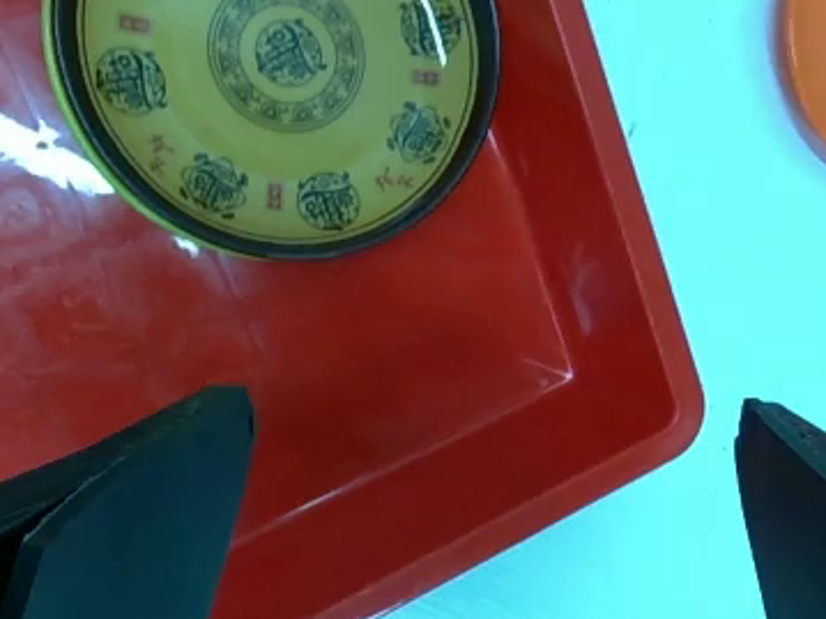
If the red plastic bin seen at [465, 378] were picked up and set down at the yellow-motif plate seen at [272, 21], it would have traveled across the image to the left.
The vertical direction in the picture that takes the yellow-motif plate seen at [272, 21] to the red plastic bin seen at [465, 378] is down.
